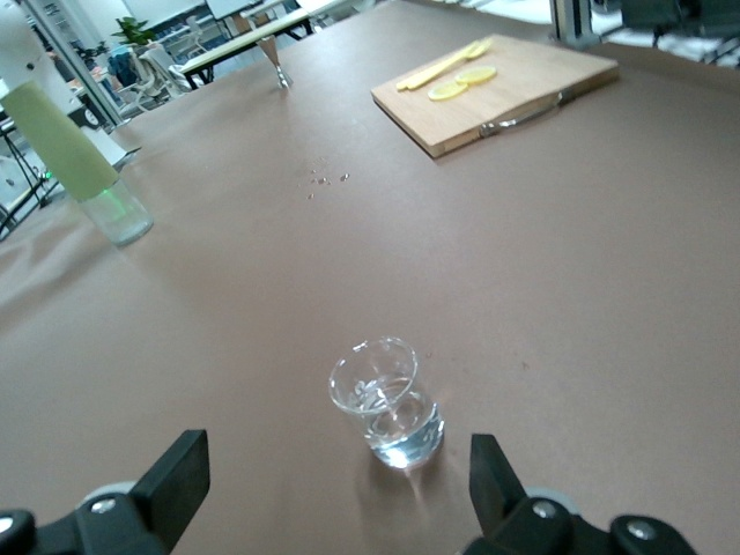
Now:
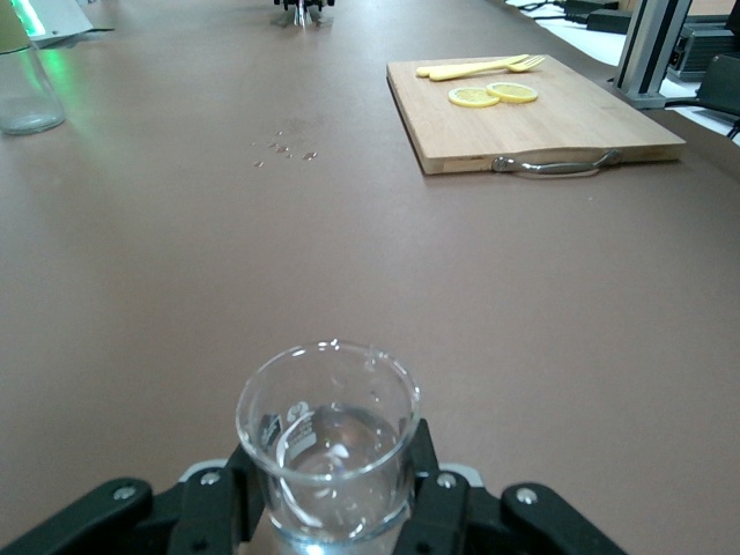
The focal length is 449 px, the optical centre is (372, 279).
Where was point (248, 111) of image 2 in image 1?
[281, 165]
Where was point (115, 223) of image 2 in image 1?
[234, 268]
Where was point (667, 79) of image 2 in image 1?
[594, 16]
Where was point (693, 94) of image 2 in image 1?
[619, 21]
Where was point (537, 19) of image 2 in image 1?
[476, 6]
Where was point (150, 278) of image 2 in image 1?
[279, 287]
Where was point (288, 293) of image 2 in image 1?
[374, 261]
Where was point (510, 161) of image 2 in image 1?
[491, 125]
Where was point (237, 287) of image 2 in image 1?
[339, 271]
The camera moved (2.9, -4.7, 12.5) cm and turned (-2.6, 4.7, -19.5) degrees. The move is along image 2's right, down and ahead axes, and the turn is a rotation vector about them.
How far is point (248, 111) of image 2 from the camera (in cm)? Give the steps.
Match in image 1: (281, 165)
Lens distortion: small
With the camera's turn undone = (281, 165) rotated by (2.6, -4.7, 19.5) degrees = (290, 110)
Disparity in x = 290 - 248 = 42 px
Pixels from centre = 290 - 372 = -82 px
Depth = (focal length · move right - pixels from centre · move ahead) / disparity = (449 · 2.9 - (-82) · 12.5) / 42 = (1302.1 - (-1025)) / 42 = 2327.1 / 42 = 55.4 cm
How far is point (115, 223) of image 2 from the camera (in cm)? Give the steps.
Match in image 1: (234, 268)
Lens distortion: small
With the camera's turn undone = (234, 268) rotated by (2.6, -4.7, 19.5) degrees = (208, 194)
Disparity in x = 208 - 115 = 93 px
Pixels from centre = 208 - 372 = -164 px
Depth = (focal length · move right - pixels from centre · move ahead) / disparity = (449 · 2.9 - (-164) · 12.5) / 93 = (1302.1 - (-2050)) / 93 = 3352.1 / 93 = 36.0 cm
